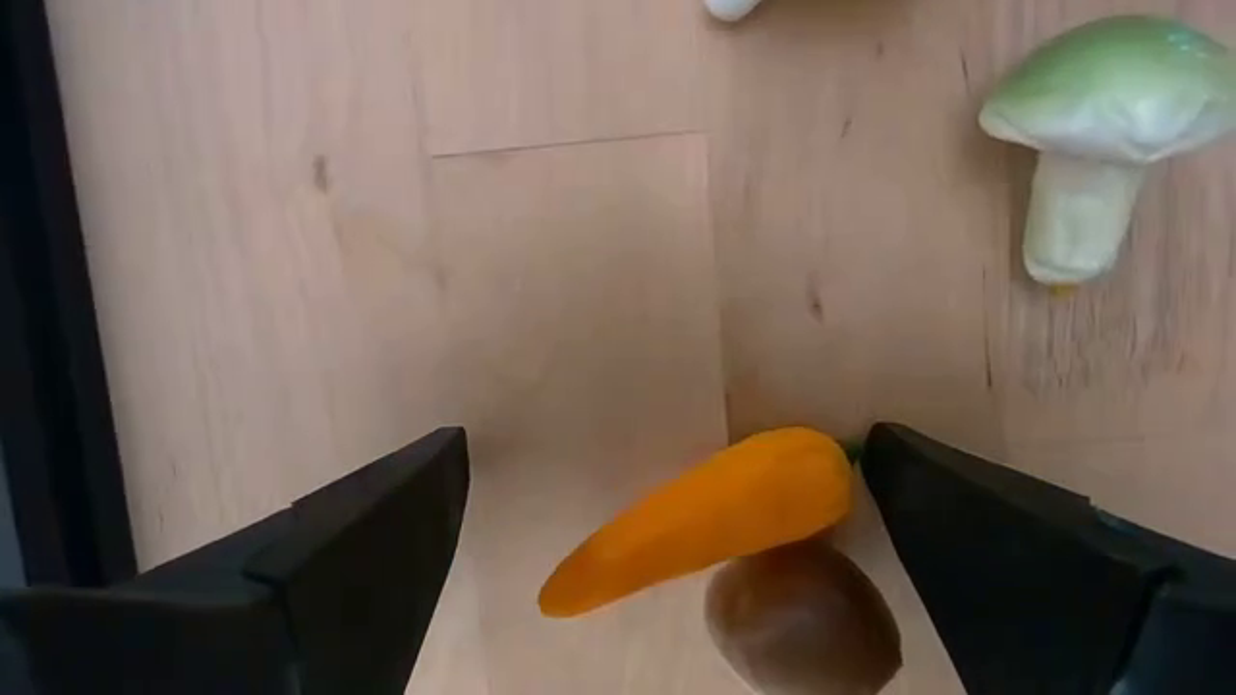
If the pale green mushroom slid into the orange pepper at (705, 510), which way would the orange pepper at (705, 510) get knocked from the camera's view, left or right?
left
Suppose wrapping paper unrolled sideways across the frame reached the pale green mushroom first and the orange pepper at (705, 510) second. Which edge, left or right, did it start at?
right
